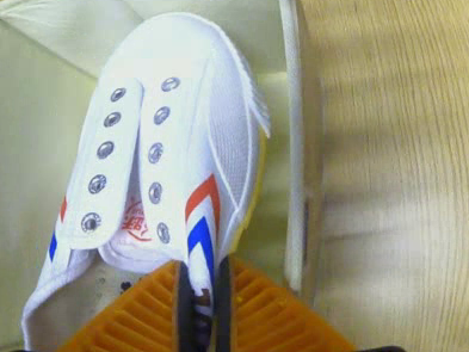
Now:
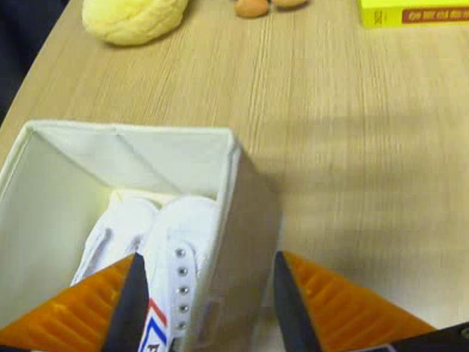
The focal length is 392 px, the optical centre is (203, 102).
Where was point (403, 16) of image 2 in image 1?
out of view
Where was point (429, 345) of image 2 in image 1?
on the gripper
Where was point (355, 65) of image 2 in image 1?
out of view
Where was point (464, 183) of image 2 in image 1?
out of view
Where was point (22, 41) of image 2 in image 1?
out of view
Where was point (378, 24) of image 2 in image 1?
out of view
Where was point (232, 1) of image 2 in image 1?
out of view
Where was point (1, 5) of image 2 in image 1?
out of view
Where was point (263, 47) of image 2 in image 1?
out of view
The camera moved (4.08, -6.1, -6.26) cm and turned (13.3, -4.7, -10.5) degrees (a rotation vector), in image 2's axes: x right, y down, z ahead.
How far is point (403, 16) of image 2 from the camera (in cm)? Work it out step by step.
In image 1: out of view, so can't triangulate
Depth by eye: about 43.5 cm
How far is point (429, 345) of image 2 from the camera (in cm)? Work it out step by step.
In image 1: it moves with the camera, so can't triangulate
Depth by eye: about 6.4 cm
